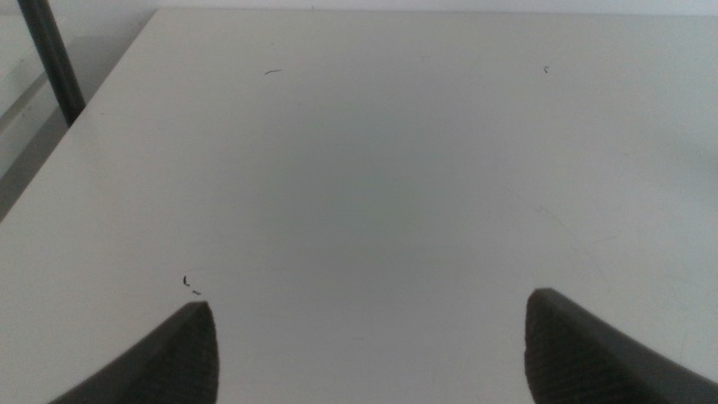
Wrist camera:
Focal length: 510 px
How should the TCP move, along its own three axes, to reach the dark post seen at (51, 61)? 0.239 meters left, 0.027 meters up and 0.307 meters forward in the hand's frame.
